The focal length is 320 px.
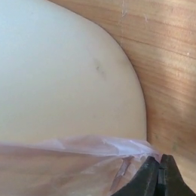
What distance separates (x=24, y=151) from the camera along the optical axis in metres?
0.13

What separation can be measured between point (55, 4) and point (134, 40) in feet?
0.17

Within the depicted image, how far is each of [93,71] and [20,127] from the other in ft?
0.12

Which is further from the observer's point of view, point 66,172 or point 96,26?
point 96,26

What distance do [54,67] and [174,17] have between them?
0.05 meters

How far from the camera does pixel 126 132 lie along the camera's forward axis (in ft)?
0.49

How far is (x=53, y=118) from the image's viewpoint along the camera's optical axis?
0.14m

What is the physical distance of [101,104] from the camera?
14.2 centimetres

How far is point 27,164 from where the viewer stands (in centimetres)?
13.7

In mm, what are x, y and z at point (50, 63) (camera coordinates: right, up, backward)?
(-18, 13, -138)

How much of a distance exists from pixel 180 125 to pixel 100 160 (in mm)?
39

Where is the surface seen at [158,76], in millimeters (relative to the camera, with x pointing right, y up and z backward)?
(27, 10, -143)

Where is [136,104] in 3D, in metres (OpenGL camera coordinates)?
(0.018, -0.003, -0.152)

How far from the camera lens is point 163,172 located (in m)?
0.11

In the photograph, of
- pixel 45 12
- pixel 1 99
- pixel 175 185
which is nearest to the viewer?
pixel 175 185

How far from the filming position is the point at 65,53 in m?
0.14

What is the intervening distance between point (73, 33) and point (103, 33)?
0.02 metres

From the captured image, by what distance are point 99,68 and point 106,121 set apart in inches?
0.90

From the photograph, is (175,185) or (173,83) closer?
(175,185)

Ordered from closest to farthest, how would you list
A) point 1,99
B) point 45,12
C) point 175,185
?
1. point 175,185
2. point 1,99
3. point 45,12

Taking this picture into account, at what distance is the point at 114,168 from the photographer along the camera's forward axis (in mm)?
145

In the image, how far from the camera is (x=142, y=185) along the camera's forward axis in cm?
10.1

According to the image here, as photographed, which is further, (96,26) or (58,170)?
(96,26)
